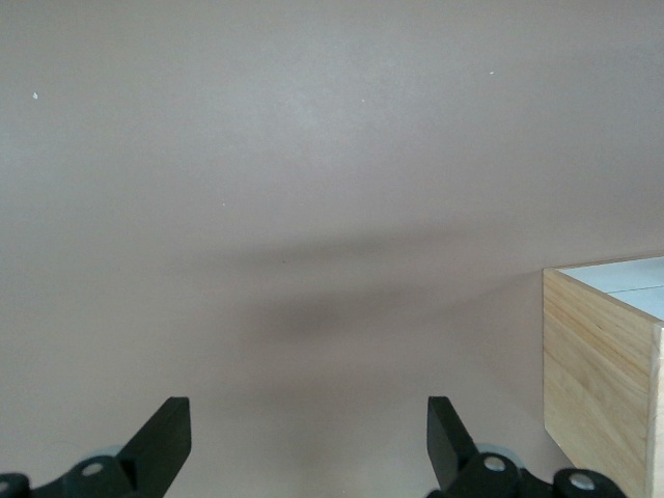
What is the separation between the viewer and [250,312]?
56.3 cm

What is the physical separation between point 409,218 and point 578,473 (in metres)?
0.451

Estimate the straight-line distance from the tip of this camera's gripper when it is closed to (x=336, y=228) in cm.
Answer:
38.6

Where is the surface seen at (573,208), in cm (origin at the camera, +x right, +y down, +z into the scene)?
(31.9, -6.1, 53.6)

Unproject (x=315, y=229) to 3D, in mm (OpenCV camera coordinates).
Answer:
(-26, -32, 538)

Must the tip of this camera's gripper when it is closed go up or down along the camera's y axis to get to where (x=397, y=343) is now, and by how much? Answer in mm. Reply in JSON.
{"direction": "down", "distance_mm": 68}

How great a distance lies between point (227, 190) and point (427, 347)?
1.162 ft

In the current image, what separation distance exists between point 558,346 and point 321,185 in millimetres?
389

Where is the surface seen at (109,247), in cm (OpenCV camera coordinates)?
(-30.4, -0.8, 53.8)

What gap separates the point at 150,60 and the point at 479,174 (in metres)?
0.436

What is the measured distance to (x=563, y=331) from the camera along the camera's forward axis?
1.731ft

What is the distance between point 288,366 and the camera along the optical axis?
58.2 centimetres

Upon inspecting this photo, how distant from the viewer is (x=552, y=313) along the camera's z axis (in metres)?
0.552

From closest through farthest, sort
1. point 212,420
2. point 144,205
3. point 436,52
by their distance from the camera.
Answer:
1. point 436,52
2. point 144,205
3. point 212,420

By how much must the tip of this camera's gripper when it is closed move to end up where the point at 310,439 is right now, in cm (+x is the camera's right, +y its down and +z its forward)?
(-2.7, 22.2, 44.8)

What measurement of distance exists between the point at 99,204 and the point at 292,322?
0.300 meters

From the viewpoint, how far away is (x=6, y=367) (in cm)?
57.8

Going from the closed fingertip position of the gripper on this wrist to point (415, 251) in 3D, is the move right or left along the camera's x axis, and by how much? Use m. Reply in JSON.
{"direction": "right", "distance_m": 0.119}

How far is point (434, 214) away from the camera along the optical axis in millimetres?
536

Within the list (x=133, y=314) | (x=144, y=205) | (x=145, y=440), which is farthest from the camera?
(x=133, y=314)

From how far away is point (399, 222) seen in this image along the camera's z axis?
538 mm

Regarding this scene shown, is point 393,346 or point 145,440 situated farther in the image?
point 393,346

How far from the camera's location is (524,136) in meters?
0.513

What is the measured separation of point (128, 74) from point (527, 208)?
1.762 feet

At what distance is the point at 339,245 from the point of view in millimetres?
544

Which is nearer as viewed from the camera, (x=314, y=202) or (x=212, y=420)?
(x=314, y=202)
